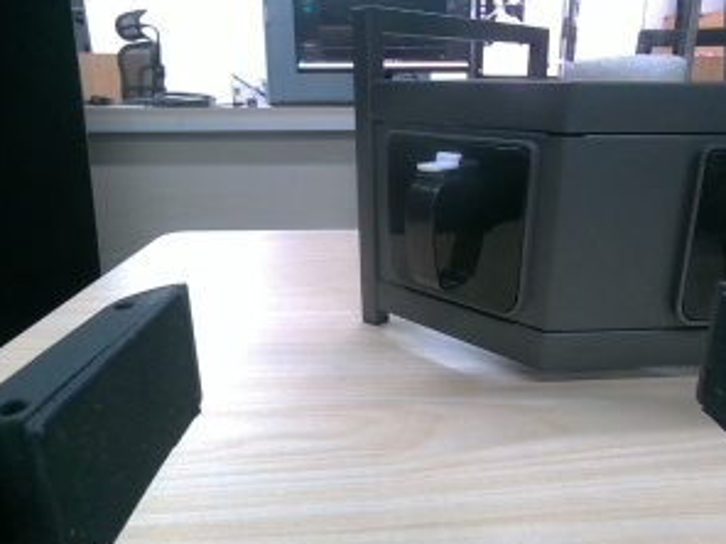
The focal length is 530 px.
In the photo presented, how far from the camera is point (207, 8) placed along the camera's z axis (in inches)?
104.93

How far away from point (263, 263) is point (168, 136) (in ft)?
4.06

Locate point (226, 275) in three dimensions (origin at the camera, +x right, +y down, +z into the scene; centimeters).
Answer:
(-11.3, 0.3, 45.5)

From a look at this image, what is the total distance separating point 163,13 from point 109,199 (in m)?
1.55

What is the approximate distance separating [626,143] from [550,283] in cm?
7.1

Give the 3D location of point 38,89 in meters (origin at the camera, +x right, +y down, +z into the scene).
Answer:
(-0.738, -0.417, 1.249)

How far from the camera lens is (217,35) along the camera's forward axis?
8.845 feet

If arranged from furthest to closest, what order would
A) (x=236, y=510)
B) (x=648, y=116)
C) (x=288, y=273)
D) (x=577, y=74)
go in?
(x=288, y=273) > (x=577, y=74) > (x=648, y=116) > (x=236, y=510)

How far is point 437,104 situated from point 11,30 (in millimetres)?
1316

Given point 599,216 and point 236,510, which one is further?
point 599,216

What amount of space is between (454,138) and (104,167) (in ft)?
5.10

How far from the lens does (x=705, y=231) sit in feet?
0.79

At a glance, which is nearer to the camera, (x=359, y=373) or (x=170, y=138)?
(x=359, y=373)

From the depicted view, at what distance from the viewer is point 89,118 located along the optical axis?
59.69 inches

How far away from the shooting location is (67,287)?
1368 millimetres

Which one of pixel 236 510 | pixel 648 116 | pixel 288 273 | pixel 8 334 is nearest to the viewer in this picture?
pixel 236 510

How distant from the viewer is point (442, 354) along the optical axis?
30.5 cm

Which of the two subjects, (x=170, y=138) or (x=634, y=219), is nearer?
(x=634, y=219)

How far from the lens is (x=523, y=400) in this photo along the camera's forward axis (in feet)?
0.83

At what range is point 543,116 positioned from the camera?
232 mm

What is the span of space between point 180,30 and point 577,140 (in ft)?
9.54

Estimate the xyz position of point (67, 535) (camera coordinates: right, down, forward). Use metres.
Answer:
(-0.034, 0.031, 0.064)

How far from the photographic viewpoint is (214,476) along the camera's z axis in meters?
0.21
